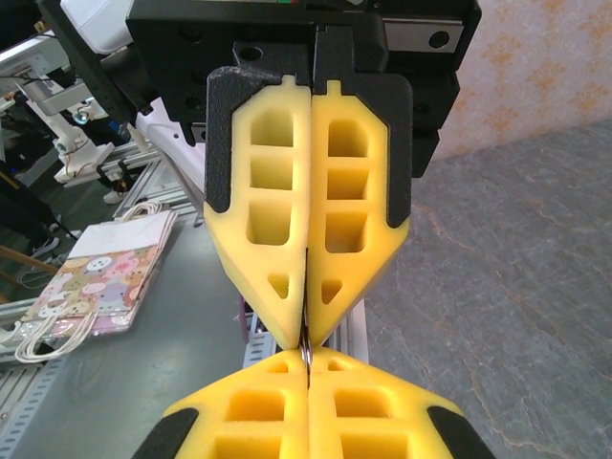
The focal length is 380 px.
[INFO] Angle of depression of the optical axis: 39°
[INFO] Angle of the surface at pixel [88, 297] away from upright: 83°
